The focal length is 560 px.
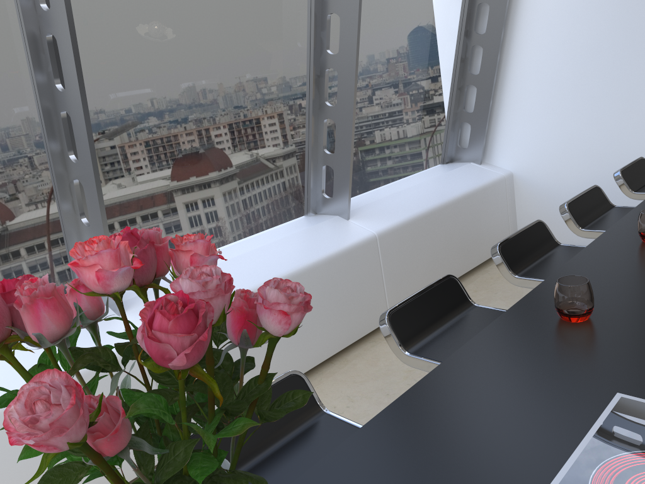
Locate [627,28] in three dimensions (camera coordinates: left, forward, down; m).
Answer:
(-1.94, 3.56, -1.36)

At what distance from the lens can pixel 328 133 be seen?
358 cm

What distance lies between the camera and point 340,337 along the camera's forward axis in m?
3.25

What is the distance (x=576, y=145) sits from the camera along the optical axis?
4.02 metres

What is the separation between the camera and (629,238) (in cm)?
195

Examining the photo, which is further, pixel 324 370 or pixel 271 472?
pixel 324 370

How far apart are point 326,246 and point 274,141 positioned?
690mm

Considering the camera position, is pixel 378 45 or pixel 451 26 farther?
pixel 451 26

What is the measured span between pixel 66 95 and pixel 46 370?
2.06 meters

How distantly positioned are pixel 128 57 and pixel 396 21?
1.90 metres

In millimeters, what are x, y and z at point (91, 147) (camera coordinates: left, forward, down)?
(909, 2194, -370)

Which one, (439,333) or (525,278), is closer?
(439,333)

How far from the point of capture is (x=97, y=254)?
1.69 ft

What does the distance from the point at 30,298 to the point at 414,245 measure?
328 centimetres

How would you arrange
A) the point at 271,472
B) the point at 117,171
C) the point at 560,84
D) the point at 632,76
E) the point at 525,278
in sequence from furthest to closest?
the point at 560,84 → the point at 632,76 → the point at 117,171 → the point at 525,278 → the point at 271,472

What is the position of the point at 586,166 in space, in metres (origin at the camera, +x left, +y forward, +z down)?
(-1.89, 4.01, -0.54)

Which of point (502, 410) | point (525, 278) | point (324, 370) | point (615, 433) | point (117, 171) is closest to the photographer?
point (615, 433)

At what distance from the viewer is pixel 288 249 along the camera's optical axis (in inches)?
125

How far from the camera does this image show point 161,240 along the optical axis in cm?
65

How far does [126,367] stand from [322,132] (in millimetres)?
1817

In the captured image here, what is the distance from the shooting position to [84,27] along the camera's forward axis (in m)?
2.31

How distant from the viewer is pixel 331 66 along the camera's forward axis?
3223 millimetres

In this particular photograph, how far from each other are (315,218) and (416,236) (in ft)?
2.19
